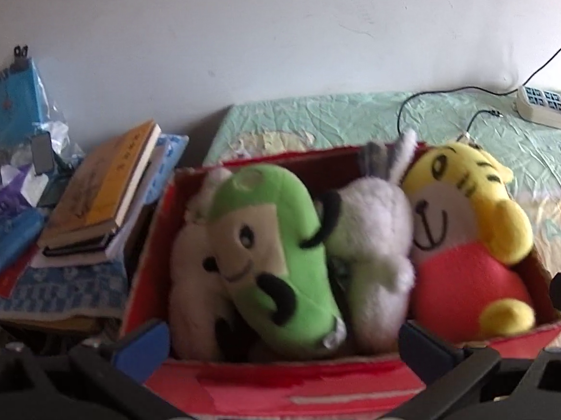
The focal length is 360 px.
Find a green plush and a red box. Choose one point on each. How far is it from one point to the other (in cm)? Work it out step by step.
Green plush: pixel (267, 234), depth ≈ 20.6 cm
Red box: pixel (358, 388), depth ≈ 20.4 cm
Gap across the image ≈ 10.9 cm
Depth gap = 20.6 - 20.4 = 0.2 cm
Straight-line distance = sqrt(gap across the image^2 + depth gap^2) = sqrt(10.9^2 + 0.2^2) = 10.9 cm
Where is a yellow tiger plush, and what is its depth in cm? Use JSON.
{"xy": [470, 230], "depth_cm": 22.2}
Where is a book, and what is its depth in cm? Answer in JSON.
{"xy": [94, 204], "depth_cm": 47.3}
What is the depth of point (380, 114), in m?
0.57
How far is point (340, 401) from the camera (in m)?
0.22
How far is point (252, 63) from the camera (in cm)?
60.6
